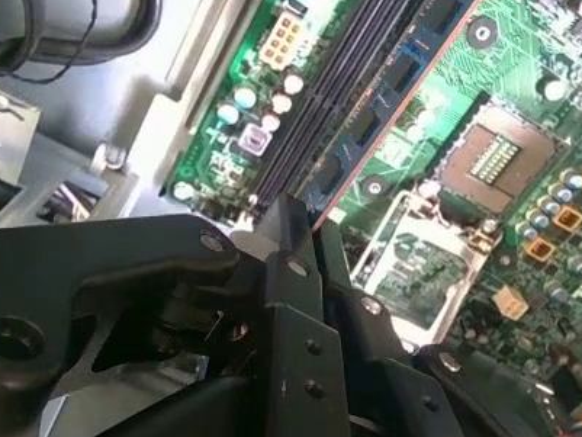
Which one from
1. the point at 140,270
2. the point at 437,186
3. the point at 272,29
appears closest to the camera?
the point at 140,270

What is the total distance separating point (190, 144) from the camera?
24.8 centimetres

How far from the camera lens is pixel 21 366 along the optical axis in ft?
0.210

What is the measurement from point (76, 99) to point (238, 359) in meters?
0.188

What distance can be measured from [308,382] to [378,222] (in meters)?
0.187

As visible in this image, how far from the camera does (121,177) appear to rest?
9.83 inches

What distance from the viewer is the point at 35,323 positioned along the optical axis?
0.070 meters

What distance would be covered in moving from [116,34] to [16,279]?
0.623ft

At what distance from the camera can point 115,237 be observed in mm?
95

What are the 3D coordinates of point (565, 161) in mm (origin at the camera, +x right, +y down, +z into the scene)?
(120, -25, 253)

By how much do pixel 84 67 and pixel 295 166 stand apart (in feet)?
0.325

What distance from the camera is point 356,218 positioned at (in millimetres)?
264

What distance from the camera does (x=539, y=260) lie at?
0.898 ft

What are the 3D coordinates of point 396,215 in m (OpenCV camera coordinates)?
(0.047, -0.001, 0.257)

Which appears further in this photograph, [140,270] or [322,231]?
[322,231]

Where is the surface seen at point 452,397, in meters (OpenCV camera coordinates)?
(0.030, 0.033, 0.106)

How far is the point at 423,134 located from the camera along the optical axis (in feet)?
0.809

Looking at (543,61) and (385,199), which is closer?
(543,61)

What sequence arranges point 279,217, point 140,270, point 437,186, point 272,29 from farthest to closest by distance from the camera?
1. point 437,186
2. point 272,29
3. point 279,217
4. point 140,270

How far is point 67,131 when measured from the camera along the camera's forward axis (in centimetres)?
25.8

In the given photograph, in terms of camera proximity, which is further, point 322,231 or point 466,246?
point 466,246

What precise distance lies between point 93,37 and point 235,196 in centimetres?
8.9

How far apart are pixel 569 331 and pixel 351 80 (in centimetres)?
16.8
